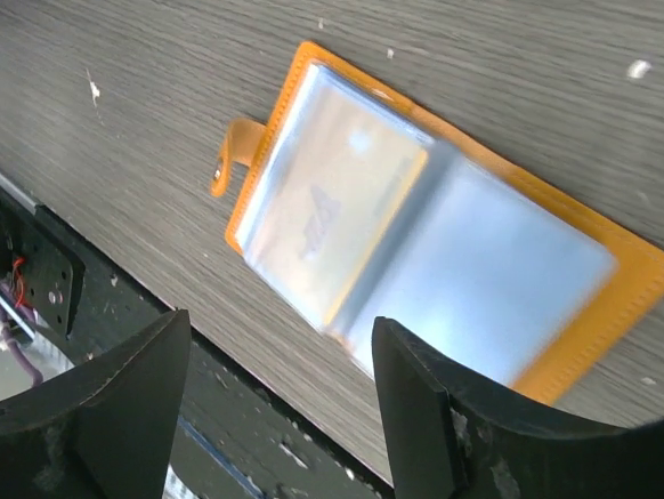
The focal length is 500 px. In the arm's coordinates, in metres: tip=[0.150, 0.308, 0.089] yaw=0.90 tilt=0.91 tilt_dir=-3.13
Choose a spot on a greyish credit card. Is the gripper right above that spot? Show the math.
Greyish credit card: at (333, 220)
Going straight down, the gripper lands at: (378, 287)
Error right in the image ~ -0.021 m
Error up in the image ~ 0.025 m
Image right, in the arm's axes = (cos(yaw), sin(yaw)) = (cos(0.90), sin(0.90)) = (0.622, 0.783)
Image up, in the arm's axes = (-sin(yaw), cos(yaw)) = (-0.783, 0.622)
Move = error right * image right + error up * image up = -0.021 * (0.622, 0.783) + 0.025 * (-0.783, 0.622) = (-0.033, -0.001) m
New position = tip + move = (0.150, 0.308) + (-0.033, -0.001) = (0.117, 0.307) m
Length of the move = sqrt((-0.033)**2 + (-0.001)**2) = 0.033 m
Lined up (within 0.02 m)? 0.033 >= 0.02, so no
